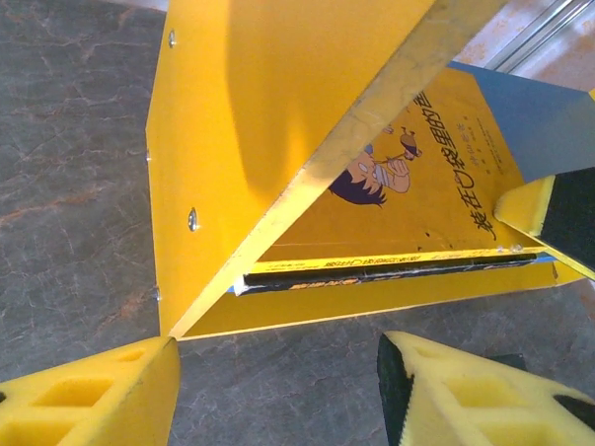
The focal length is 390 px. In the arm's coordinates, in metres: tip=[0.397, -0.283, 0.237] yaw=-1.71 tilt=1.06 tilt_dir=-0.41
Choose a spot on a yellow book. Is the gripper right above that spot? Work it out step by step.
Yellow book: at (415, 198)
Spot straight below the gripper: (147, 411)
Offset right in the image ≈ 0.103 m
Offset up in the image ≈ 0.098 m
Image right, in the arm's axes = (cos(yaw), sin(yaw)) = (cos(-1.71), sin(-1.71)) = (-0.139, -0.990)
Image up, in the arm's axes = (-sin(yaw), cos(yaw)) = (0.990, -0.139)
Move = offset right × image right + offset up × image up = 0.103 × (-0.139, -0.990) + 0.098 × (0.990, -0.139) = (0.083, -0.116) m
Goal = tip + move = (0.397, -0.283) + (0.083, -0.116) = (0.480, -0.399) m
Distance to move = √(0.083² + (-0.116)²) = 0.143 m
Lined up (within 0.02 m)? 0.143 ≥ 0.02, so no
